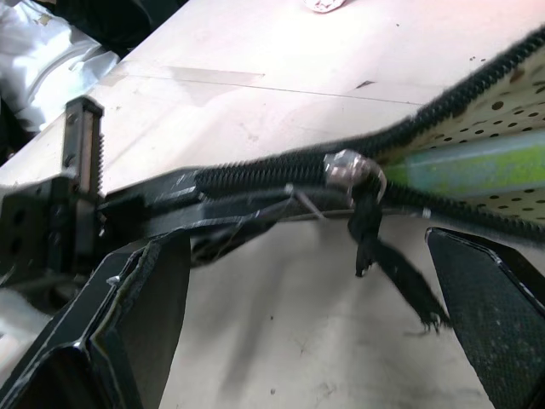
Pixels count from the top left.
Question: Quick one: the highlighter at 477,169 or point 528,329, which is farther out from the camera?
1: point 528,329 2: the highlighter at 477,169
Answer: 2: the highlighter at 477,169

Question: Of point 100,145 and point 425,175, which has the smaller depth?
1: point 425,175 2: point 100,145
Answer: 1: point 425,175

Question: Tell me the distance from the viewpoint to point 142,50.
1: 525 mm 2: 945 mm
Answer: 1: 525 mm

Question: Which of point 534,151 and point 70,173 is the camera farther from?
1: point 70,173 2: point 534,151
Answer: 1: point 70,173

